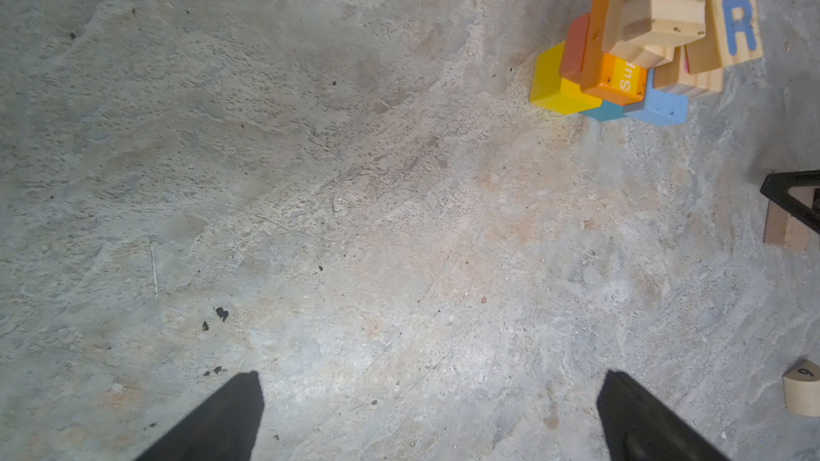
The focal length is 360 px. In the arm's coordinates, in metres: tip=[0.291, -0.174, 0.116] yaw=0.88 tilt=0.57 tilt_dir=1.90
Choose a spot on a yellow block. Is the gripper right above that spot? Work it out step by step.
Yellow block: pixel (559, 95)
Going straight down, the gripper lands at: (362, 285)
Error right in the picture ≈ 0.105 m
Error up in the picture ≈ 0.099 m
Picture right, in the arm's axes = (cos(yaw), sin(yaw)) = (cos(0.88), sin(0.88)) = (0.637, 0.771)
Picture up, in the arm's axes = (-sin(yaw), cos(yaw)) = (-0.771, 0.637)
Move = error right × picture right + error up × picture up = 0.105 × (0.637, 0.771) + 0.099 × (-0.771, 0.637) = (-0.009, 0.144) m
New position = tip + move = (0.291, -0.174) + (-0.009, 0.144) = (0.282, -0.030) m
Distance to move = √((-0.009)² + 0.144²) = 0.144 m
Lined up (within 0.02 m)? 0.144 ≥ 0.02, so no
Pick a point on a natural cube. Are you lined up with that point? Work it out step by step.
Natural cube: pixel (732, 43)
Going straight down, the gripper lands at: (362, 285)
Error right in the picture ≈ 0.143 m
Error up in the picture ≈ 0.108 m
Picture right, in the arm's axes = (cos(yaw), sin(yaw)) = (cos(0.88), sin(0.88)) = (0.637, 0.771)
Picture up, in the arm's axes = (-sin(yaw), cos(yaw)) = (-0.771, 0.637)
Move = error right × picture right + error up × picture up = 0.143 × (0.637, 0.771) + 0.108 × (-0.771, 0.637) = (0.008, 0.179) m
New position = tip + move = (0.291, -0.174) + (0.008, 0.179) = (0.299, 0.005) m
Distance to move = √(0.008² + 0.179²) = 0.179 m
Lined up (within 0.02 m)? 0.179 ≥ 0.02, so no
